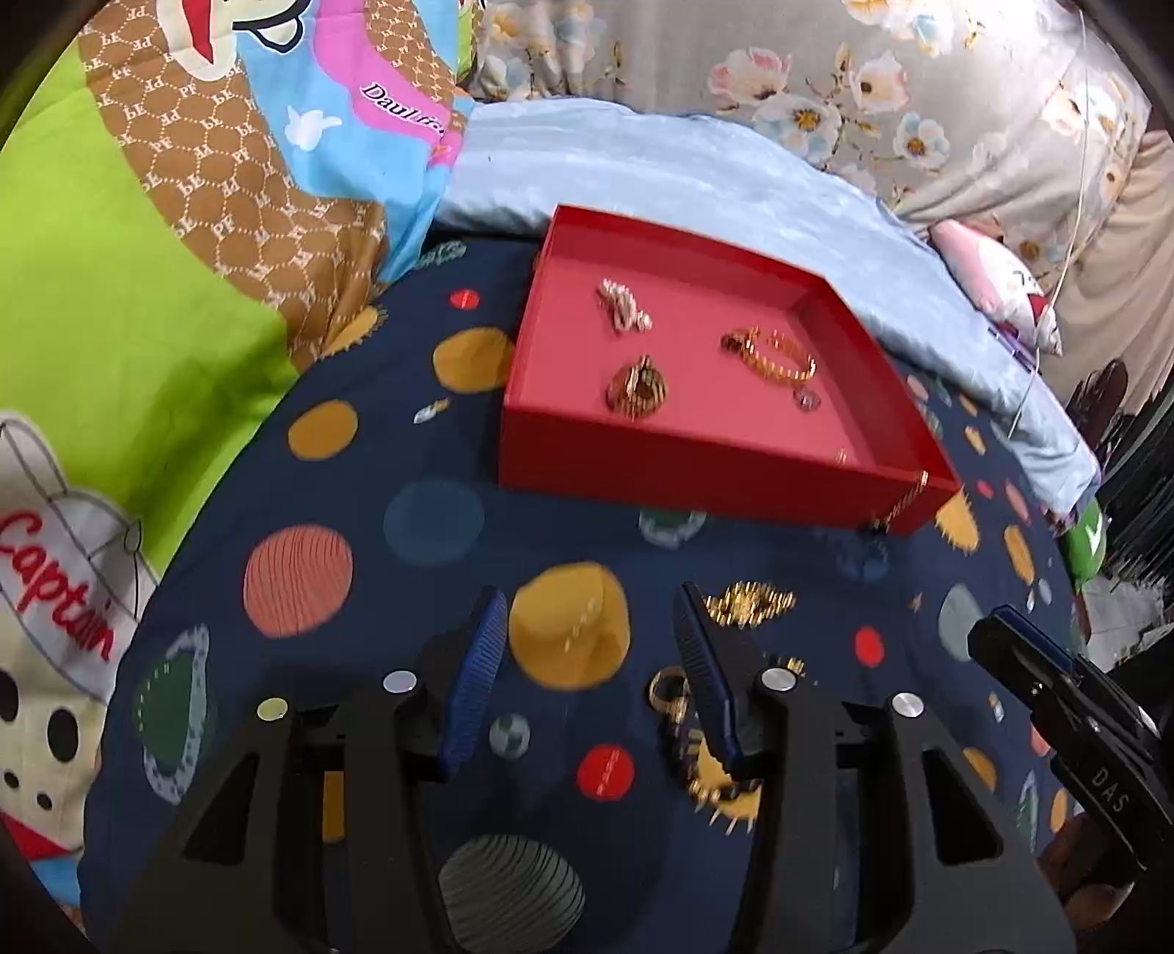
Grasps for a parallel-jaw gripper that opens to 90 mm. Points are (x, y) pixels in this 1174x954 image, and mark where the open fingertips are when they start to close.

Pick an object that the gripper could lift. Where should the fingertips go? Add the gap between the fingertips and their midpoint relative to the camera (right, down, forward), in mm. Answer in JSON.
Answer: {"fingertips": [[713, 329], [819, 383]], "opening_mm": 89, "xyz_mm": [132, -89, 304]}

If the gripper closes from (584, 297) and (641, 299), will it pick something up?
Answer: Yes

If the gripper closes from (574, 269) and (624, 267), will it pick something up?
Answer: No

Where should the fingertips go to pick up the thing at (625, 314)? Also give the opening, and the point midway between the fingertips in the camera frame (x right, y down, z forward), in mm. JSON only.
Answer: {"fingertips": [[587, 303], [641, 298]], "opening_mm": 47, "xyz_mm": [20, -125, 302]}

